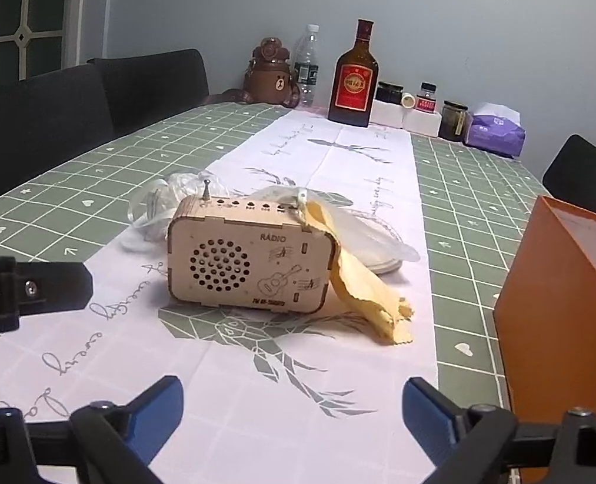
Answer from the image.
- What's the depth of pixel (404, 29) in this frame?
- 103.4cm.
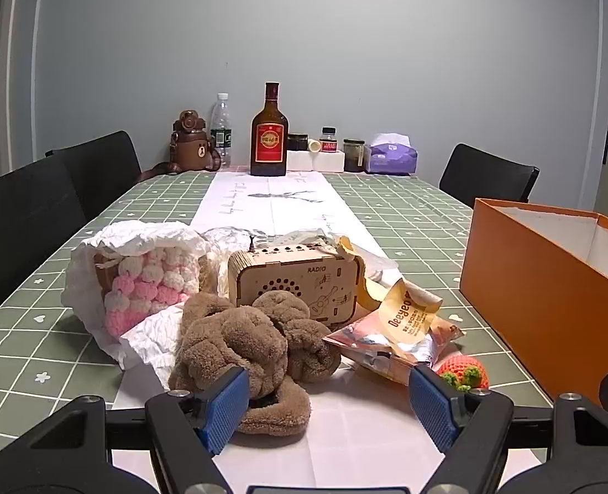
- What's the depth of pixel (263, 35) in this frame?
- 112.0cm.
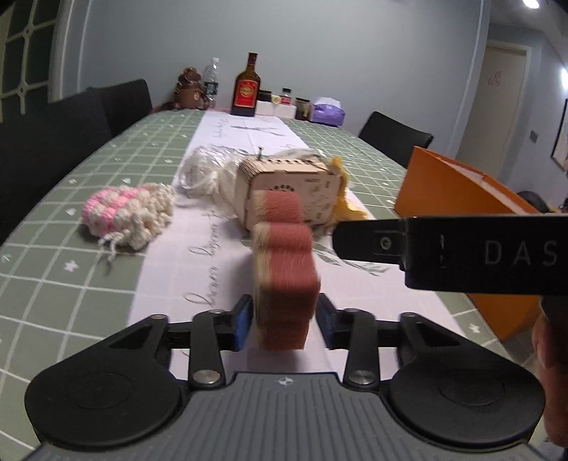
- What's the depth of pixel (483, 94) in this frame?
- 188.1cm.
